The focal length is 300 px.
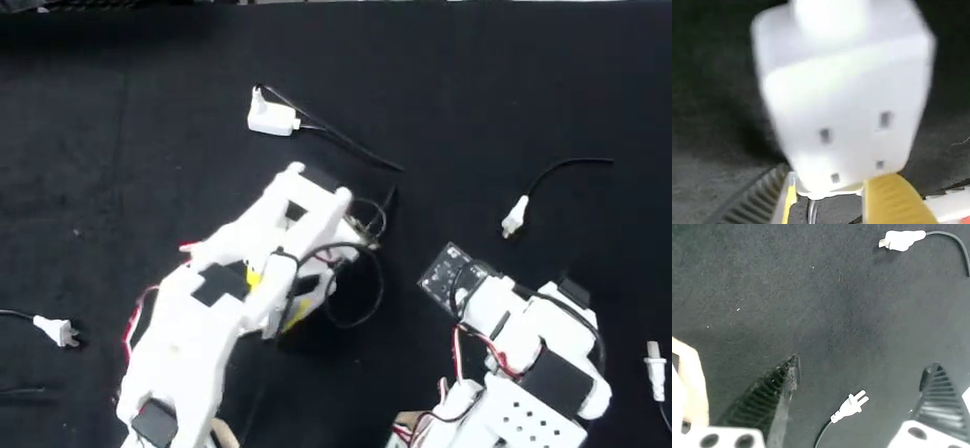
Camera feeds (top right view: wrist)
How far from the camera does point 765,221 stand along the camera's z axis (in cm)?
9.0

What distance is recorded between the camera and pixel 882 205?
0.099 m

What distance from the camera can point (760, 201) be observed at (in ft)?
0.320

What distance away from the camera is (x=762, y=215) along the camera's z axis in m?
0.092

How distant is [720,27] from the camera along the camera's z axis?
2.48 inches
